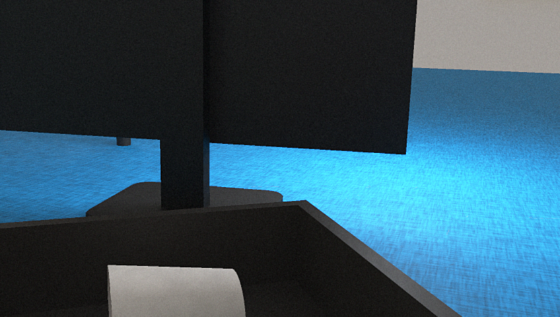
Distance between the monitor @ <209, 82> and the spot at pixel <181, 263> please
I need it in inches. Return JSON.
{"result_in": 10.7}
Distance between the spot at pixel <61, 265> and the spot at pixel <268, 32> please
I need it in inches. Return JSON.
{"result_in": 13.9}
Distance between the spot at pixel <193, 302> and the spot at pixel <121, 103> please
I need it in inches. Return JSON.
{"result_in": 16.7}
Distance between the spot at pixel <232, 203> and the spot at pixel <170, 269> please
I need it in inches. Return JSON.
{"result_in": 14.1}
which one closer to camera, the spot at pixel <181, 263> or the monitor @ <209, 82>? Return JSON.
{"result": "spot at pixel <181, 263>"}
Tell me which of the spot at pixel <232, 203> and the spot at pixel <61, 265> sits nearer to the lens. Return JSON.
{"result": "spot at pixel <61, 265>"}
Does the spot at pixel <121, 103> appear closer to the camera than the spot at pixel <193, 302> in this picture? Return JSON.
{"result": false}
Depth of the spot at pixel <268, 32> from the viewer (inches)? Return JSON.
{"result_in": 25.9}
